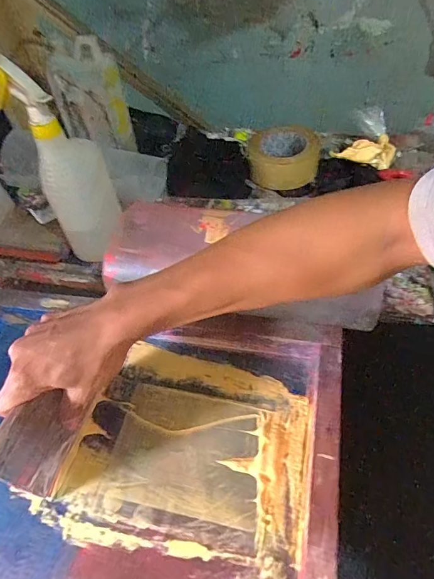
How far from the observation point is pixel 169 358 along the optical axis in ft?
1.519

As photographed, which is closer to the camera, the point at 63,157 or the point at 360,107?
the point at 63,157

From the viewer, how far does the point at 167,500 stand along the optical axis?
372 mm

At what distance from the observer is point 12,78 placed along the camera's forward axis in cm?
39.5

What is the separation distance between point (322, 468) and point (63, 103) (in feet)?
2.049

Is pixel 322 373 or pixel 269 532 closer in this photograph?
pixel 269 532

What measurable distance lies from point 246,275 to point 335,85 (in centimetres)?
92.1

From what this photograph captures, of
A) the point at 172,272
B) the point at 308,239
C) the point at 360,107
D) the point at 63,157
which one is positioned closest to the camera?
the point at 308,239

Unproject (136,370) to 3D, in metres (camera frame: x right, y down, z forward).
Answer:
(-0.094, 0.094, 0.457)

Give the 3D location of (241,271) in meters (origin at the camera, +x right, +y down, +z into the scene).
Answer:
(0.019, -0.014, 0.297)

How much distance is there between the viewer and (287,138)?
2.146 ft

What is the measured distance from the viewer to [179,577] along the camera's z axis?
33.9 centimetres

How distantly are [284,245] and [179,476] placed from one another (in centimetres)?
24.9

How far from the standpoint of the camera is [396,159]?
62.6 centimetres

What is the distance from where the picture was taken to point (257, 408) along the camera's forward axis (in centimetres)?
41.3

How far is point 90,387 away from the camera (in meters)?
0.325

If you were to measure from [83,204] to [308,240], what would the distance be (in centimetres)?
32.6

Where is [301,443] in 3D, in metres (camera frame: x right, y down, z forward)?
(0.084, 0.151, 0.389)

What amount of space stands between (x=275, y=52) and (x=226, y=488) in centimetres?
95.2

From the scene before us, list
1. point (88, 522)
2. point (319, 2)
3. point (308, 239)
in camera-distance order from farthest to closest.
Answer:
point (319, 2)
point (88, 522)
point (308, 239)

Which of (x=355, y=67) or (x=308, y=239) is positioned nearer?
(x=308, y=239)

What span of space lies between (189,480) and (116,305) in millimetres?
191

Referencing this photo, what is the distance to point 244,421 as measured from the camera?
406 millimetres
